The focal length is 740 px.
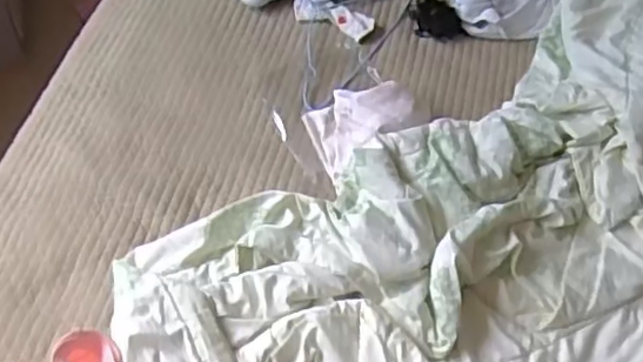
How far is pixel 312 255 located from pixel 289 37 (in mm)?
465

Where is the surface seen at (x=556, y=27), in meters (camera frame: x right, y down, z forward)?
(0.438, -0.287, 1.388)

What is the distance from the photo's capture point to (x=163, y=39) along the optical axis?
128.5cm

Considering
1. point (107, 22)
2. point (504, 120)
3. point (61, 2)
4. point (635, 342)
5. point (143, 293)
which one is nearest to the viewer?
point (143, 293)

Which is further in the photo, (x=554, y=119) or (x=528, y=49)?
(x=528, y=49)

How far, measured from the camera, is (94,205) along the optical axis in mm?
1091

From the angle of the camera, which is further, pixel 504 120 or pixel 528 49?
pixel 528 49

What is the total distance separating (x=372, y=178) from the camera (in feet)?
3.570

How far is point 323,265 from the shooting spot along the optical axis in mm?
1022

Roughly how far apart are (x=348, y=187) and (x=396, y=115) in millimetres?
162

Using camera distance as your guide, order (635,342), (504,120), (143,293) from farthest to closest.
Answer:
(504,120) → (635,342) → (143,293)

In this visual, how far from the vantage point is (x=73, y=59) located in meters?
1.253

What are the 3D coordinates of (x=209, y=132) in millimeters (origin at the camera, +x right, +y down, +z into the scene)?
(-182, -79, 1189)

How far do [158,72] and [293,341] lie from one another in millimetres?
532

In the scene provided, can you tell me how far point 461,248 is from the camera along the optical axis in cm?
103.6

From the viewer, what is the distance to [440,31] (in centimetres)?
138.1

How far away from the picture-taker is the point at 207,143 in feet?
3.863

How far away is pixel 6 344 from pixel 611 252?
0.880m

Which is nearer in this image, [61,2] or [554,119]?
[554,119]

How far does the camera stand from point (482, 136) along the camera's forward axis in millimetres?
1166

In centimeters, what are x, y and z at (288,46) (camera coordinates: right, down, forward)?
(-5.9, -24.0, 130.6)

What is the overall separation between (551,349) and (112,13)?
0.927 meters

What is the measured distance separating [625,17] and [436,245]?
24.00 inches
